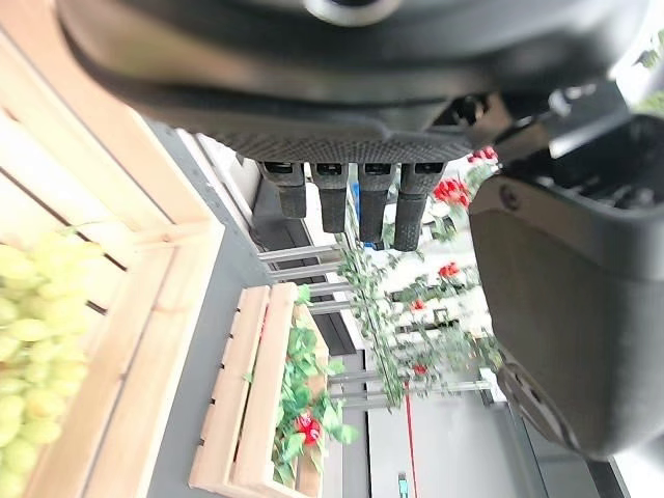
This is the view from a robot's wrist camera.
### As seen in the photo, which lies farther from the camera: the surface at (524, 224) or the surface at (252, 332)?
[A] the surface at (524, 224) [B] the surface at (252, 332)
[B]

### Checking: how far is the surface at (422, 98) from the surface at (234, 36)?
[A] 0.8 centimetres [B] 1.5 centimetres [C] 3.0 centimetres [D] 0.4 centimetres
[C]

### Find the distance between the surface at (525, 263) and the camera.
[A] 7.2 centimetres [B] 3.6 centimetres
[A]

